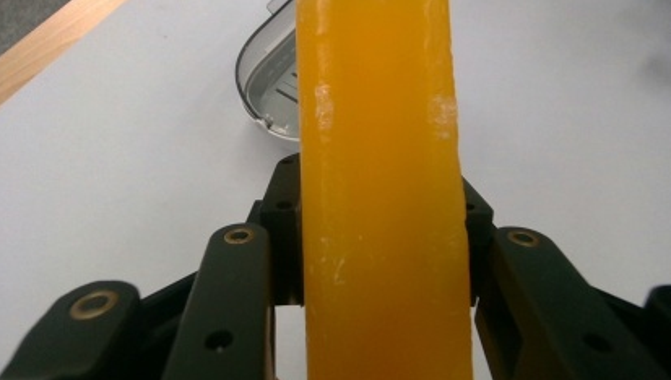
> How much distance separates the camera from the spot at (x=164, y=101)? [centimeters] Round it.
27 cm
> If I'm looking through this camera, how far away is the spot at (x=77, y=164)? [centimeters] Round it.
26 cm
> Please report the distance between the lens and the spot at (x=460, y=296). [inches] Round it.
3 in
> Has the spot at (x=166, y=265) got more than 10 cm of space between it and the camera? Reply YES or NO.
YES
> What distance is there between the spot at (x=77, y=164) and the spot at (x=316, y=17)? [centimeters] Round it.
26 cm
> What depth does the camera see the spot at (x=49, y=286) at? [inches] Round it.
9 in
